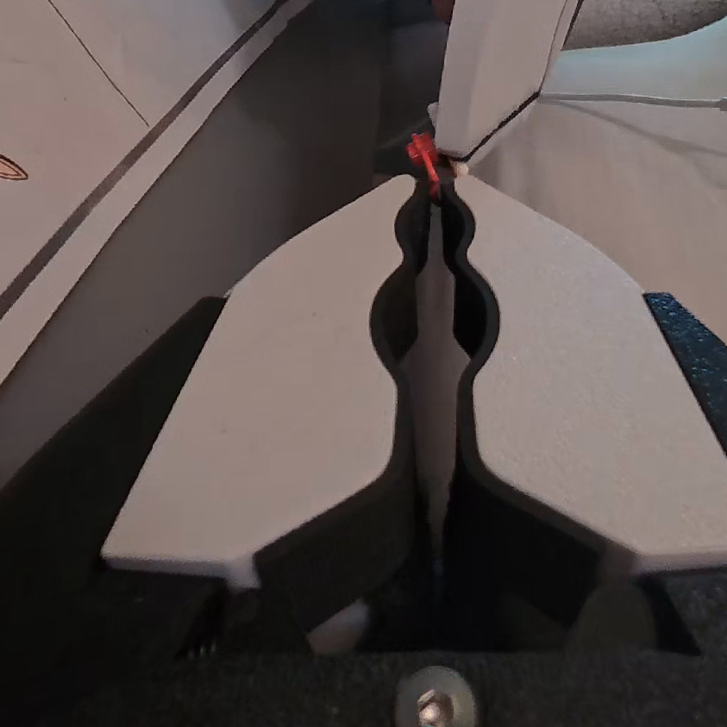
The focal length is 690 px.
does pixel (441, 303) exceed 10cm in distance from the camera
Return JSON.
=> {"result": true}
If I'm looking through this camera, how far away is the grey counter at (290, 120) (centimeters)? Return JSON.
=> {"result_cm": 21.1}
Pixel (295, 533) and pixel (442, 565): which one is nearer to the camera? Return JSON.
=> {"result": "pixel (295, 533)"}
What distance separates pixel (384, 198) from the camera (centimeters)? Return JSON.
=> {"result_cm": 11.4}
What's the length of the vector from pixel (384, 198) to the grey counter at (290, 120) (centimeters)? Return JSON.
=> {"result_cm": 11.2}
